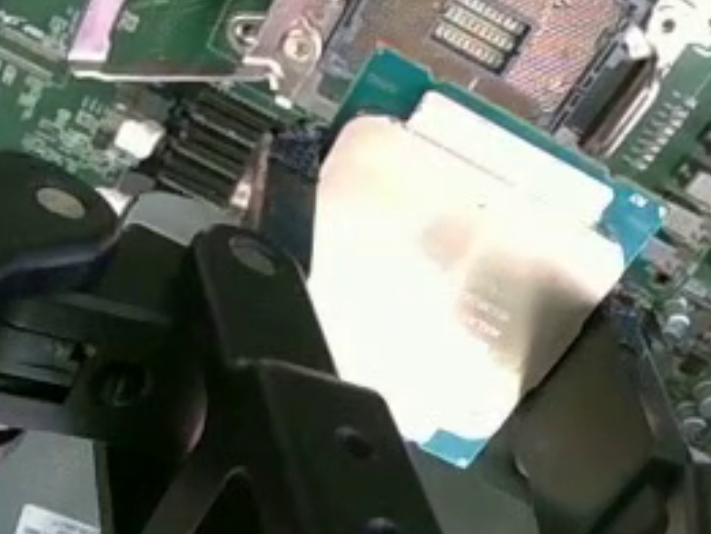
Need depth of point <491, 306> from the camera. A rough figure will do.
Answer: 15 cm
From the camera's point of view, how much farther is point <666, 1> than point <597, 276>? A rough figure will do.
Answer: 10 cm
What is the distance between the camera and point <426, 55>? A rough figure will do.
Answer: 26 cm
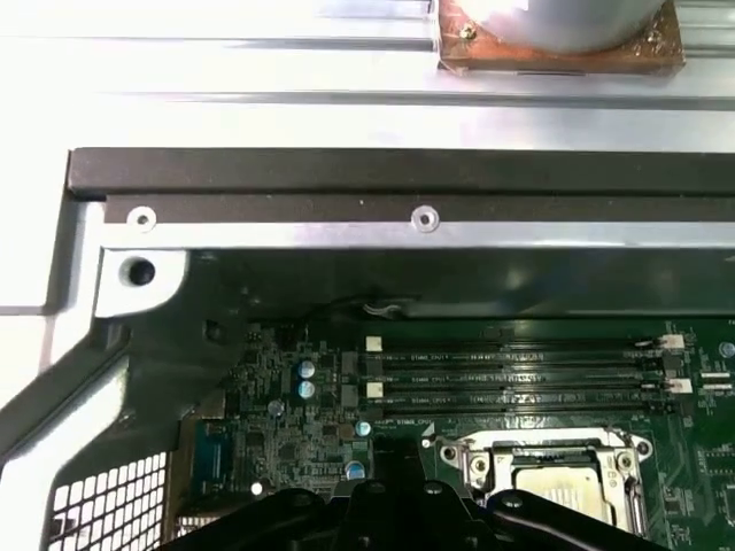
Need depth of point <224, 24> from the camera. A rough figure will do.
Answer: 29 cm
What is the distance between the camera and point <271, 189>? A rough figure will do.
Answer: 8 cm
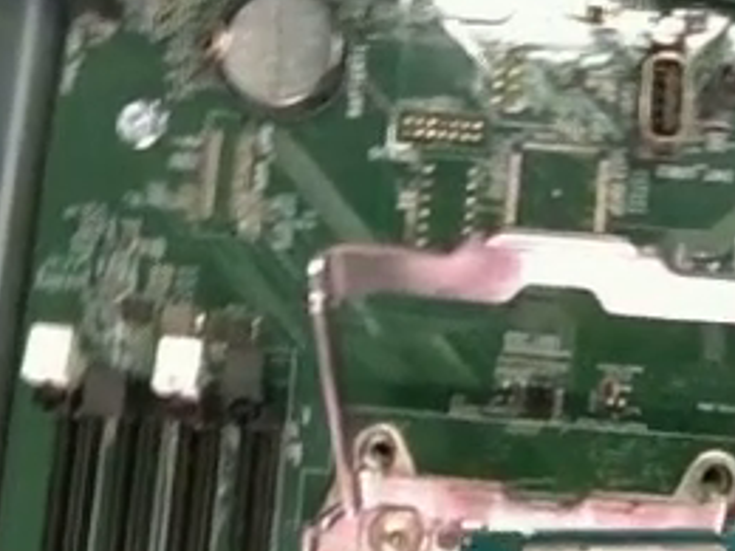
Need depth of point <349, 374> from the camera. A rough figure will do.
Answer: 19 cm
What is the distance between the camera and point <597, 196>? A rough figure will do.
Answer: 19 cm
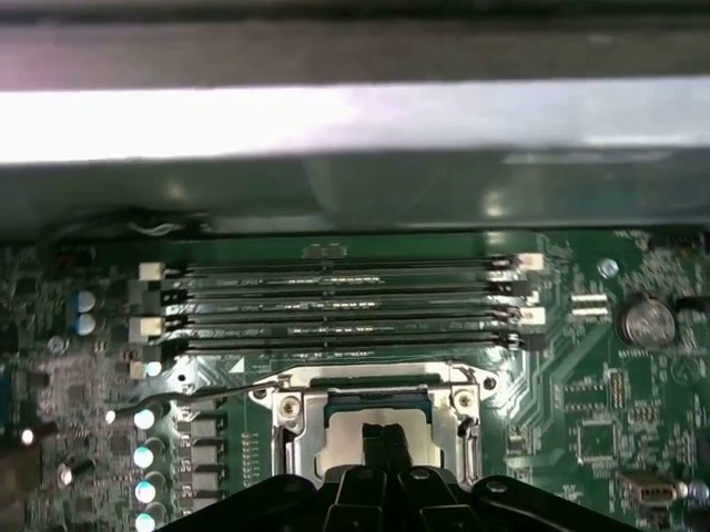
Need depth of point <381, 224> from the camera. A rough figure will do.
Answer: 18 cm
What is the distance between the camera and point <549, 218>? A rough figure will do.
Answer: 17 cm
